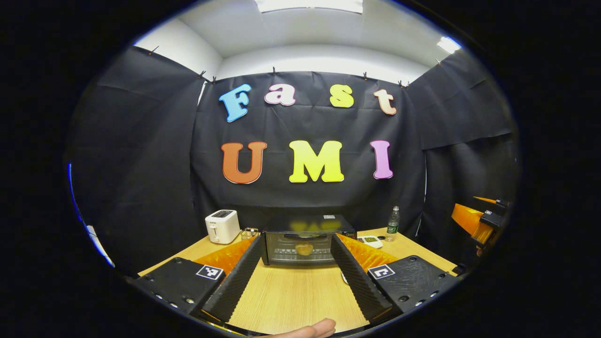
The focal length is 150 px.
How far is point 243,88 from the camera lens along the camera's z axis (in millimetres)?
921

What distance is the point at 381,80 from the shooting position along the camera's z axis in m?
0.974

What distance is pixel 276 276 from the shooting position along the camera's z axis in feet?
1.298

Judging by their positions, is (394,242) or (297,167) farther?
(297,167)

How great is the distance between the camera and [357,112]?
0.933m

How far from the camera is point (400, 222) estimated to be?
78.5 centimetres

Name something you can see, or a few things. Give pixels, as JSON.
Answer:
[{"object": "wooden table", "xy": [291, 300]}]

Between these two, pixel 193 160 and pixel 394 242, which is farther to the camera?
pixel 193 160

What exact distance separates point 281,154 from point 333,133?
1.212 ft

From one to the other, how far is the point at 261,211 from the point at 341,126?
2.591ft

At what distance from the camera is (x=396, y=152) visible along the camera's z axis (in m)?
0.860

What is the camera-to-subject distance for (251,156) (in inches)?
35.18

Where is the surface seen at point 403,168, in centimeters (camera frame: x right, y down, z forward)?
(70.9, -2.8, 83.6)

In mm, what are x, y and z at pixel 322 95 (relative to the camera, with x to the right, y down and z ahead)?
(173, -623, 933)

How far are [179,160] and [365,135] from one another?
120.8 centimetres

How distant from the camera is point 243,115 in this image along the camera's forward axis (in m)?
0.924

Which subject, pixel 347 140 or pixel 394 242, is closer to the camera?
pixel 394 242

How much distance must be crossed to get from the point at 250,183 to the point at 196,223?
0.526 m
